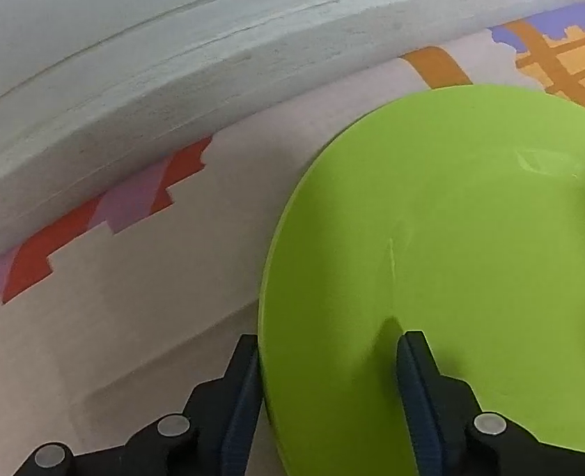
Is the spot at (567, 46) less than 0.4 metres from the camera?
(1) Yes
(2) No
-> (1) Yes
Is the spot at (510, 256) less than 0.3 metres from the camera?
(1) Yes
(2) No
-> (1) Yes
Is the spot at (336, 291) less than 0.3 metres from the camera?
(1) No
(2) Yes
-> (2) Yes
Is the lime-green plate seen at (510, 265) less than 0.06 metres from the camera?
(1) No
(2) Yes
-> (1) No
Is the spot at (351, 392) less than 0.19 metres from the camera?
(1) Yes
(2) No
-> (1) Yes
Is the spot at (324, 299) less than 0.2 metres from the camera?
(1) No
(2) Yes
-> (2) Yes
